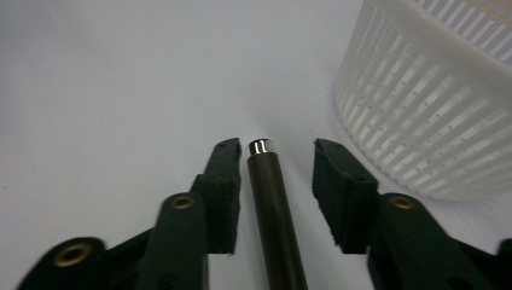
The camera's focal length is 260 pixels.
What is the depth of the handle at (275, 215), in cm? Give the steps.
Physical size ≈ 1.7 cm
Endpoints: (258, 219), (289, 212)
Apparent size = √((289 − 258)² + (219 − 212)²) = 32 px
Depth = focal length × physical size / apparent size = 260 × 1.7 / 32 = 13.8 cm
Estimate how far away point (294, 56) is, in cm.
21.9
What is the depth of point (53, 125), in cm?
17.9
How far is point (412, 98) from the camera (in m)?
0.122
